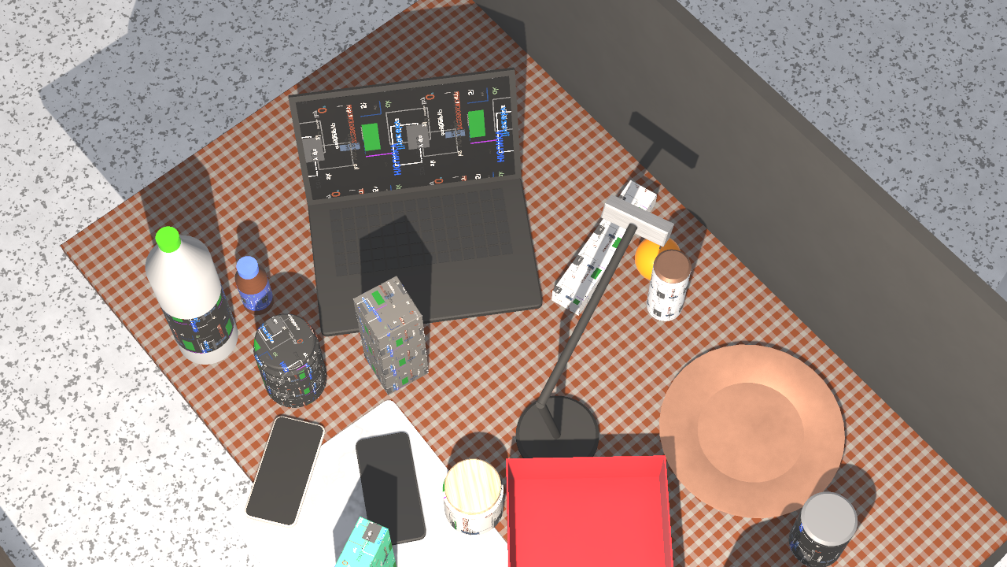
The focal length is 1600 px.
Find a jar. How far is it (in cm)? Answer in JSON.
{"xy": [289, 361], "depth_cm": 216.3}
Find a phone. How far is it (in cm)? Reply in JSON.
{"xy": [391, 486], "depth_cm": 221.9}
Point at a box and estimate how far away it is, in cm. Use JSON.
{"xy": [392, 335], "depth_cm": 212.8}
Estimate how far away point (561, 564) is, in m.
2.175
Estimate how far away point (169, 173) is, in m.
2.453
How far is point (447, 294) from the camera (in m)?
2.348
